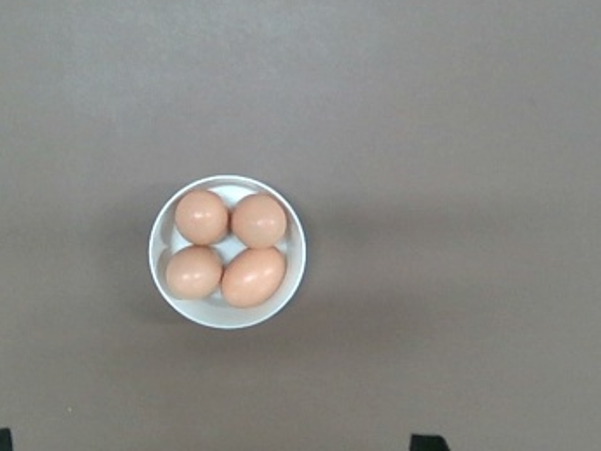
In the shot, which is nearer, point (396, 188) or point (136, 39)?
point (136, 39)

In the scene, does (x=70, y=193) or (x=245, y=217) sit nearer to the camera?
(x=245, y=217)

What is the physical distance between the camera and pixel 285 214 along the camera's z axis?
513mm

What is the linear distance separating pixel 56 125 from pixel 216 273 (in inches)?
6.98

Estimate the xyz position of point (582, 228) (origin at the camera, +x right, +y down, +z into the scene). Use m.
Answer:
(0.237, 0.002, 0.579)

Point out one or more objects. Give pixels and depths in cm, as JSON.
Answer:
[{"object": "bowl", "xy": [228, 254], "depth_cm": 53.7}]

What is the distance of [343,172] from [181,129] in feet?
0.45

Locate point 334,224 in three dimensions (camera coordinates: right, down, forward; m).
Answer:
(0.027, -0.001, 0.562)

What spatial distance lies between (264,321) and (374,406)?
0.12m

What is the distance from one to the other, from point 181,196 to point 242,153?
2.61 inches

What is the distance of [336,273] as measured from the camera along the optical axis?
57.0 cm

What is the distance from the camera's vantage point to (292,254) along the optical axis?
533 mm

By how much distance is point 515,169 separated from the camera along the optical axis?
56.6cm

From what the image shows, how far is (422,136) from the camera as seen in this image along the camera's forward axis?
0.56m

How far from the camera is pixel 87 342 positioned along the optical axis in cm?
56.3

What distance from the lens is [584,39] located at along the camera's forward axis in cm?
55.1

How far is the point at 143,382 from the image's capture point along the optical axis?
0.57 metres
